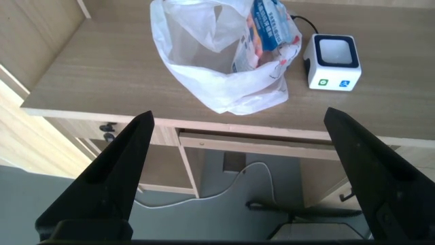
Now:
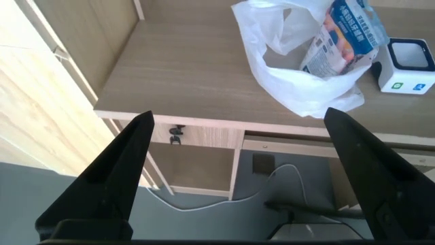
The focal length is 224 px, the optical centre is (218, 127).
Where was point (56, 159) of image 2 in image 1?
[19, 157]
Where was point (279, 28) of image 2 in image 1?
[211, 26]
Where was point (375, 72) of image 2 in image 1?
[306, 69]
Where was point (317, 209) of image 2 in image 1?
[284, 207]
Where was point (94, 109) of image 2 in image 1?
[21, 106]
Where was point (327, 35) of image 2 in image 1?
[248, 32]
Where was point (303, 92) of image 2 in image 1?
[209, 89]
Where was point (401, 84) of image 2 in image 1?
[326, 80]
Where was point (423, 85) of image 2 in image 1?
[348, 81]
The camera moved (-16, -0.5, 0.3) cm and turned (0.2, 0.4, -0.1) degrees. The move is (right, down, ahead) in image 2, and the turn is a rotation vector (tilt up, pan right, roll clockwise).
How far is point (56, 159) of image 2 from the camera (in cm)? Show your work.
In image 1: (19, 157)
Lens distortion: small
Without the rotation = (19, 157) rotated by (-0.2, -0.4, 0.1) degrees = (16, 158)
Disparity in x = 16 - 56 = -40 px
Pixels from centre = 16 - 218 = -202 px
Depth = (focal length * move right - pixels from centre * move ahead) / disparity = (224 * (-16) - (-202) * 0.3) / (-40) = (-3584 - (-60.6)) / (-40) = -3523.4 / (-40) = 88.1 cm
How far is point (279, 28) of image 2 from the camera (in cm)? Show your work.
In image 1: (211, 26)
Lens distortion: small
Without the rotation = (211, 26) rotated by (-0.2, -0.4, 0.1) degrees = (210, 27)
Disparity in x = 210 - 279 = -69 px
Pixels from centre = 210 - 218 = -8 px
Depth = (focal length * move right - pixels from centre * move ahead) / disparity = (224 * (-16) - (-8) * 0.3) / (-69) = (-3584 - (-2.4)) / (-69) = -3581.6 / (-69) = 51.9 cm
